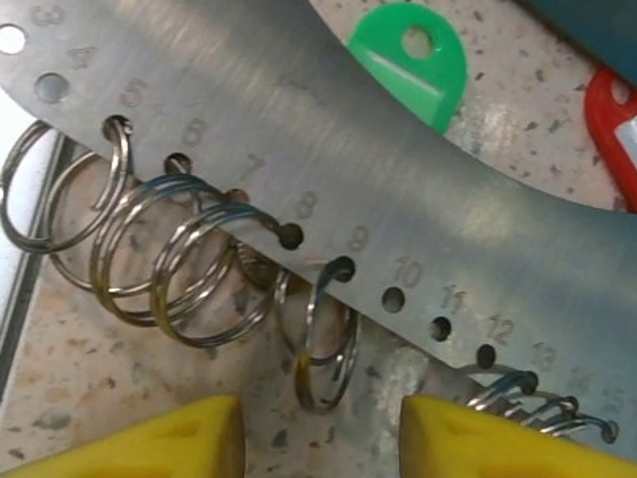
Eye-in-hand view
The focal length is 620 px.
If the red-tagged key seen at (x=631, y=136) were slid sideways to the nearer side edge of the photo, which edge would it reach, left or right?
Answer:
Right.
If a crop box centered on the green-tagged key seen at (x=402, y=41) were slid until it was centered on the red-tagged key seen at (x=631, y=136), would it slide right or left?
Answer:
Right.
